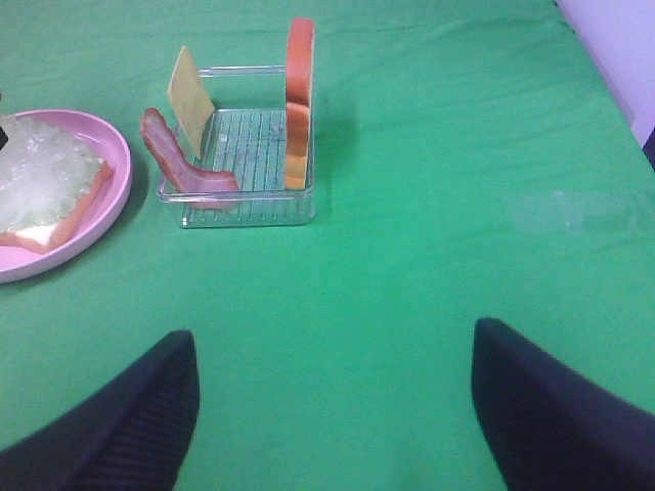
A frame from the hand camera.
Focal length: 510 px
How far the fingers are from the plate at [18, 263]? (Unit: cm) Return JSON.

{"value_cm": 40.9}

What forward advance puts the fingertips level with the bacon at [187, 178]? (Unit: cm) Return JSON.

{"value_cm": 36.8}

What lateral correction lines the TCP up with the bacon at [187, 178]? (Unit: cm) Return JSON. Count right as positive.

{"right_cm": -12.3}

